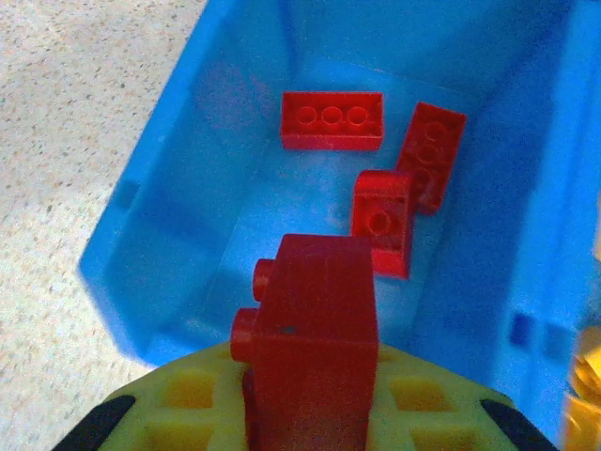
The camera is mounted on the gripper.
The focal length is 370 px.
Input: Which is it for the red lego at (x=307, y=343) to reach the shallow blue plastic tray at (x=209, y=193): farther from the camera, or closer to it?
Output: farther
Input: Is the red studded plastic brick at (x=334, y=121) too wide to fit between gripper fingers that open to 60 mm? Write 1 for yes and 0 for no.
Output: 0
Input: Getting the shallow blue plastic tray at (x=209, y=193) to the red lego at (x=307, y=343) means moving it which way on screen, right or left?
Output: right
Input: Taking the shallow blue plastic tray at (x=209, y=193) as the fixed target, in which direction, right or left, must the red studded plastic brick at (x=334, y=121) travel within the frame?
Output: left
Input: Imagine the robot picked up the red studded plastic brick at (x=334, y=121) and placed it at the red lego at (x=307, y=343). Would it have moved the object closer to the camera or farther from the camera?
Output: closer
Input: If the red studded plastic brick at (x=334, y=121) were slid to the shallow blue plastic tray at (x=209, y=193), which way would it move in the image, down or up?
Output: down
